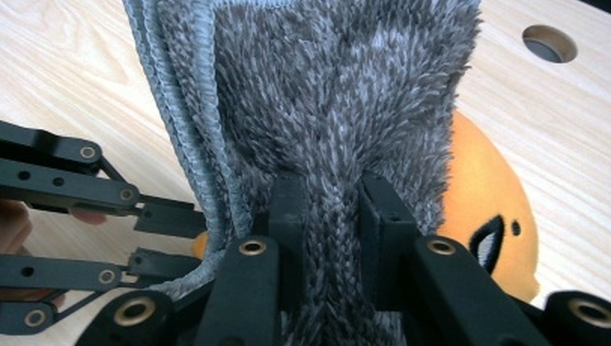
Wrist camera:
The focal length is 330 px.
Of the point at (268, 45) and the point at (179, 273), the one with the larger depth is the point at (179, 273).
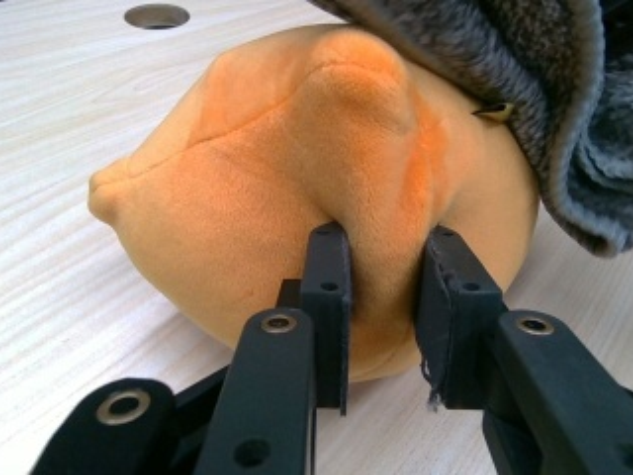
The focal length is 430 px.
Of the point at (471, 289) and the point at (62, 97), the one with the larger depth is the point at (62, 97).
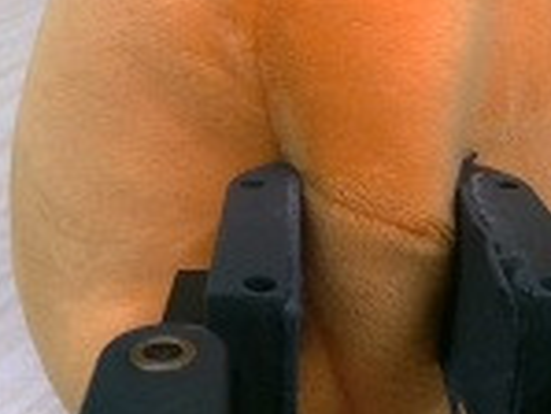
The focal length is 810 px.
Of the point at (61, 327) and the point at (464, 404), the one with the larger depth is the point at (61, 327).
